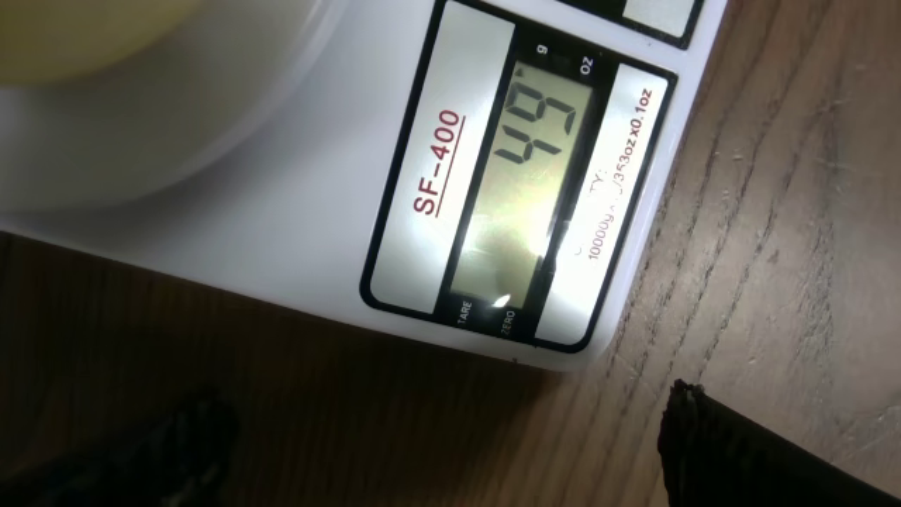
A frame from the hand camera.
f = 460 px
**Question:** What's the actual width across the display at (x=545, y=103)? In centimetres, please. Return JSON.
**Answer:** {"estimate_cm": 1.8}

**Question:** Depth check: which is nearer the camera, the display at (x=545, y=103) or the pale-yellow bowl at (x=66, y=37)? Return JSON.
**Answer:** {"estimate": "pale-yellow bowl"}

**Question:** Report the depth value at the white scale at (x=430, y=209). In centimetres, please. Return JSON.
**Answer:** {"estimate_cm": 9.9}

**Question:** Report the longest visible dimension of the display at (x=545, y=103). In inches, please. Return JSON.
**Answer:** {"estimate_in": 2.0}

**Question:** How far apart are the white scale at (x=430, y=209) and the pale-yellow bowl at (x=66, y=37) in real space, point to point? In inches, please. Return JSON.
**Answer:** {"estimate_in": 2.7}

